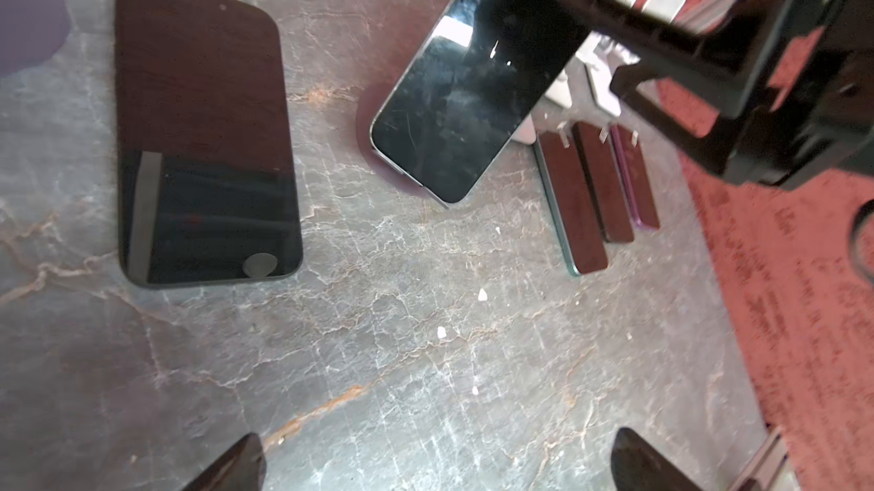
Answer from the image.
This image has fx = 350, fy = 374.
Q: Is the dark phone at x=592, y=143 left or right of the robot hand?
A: right
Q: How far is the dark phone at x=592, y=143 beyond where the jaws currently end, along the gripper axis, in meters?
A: 0.384
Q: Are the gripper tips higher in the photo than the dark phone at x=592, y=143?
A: no
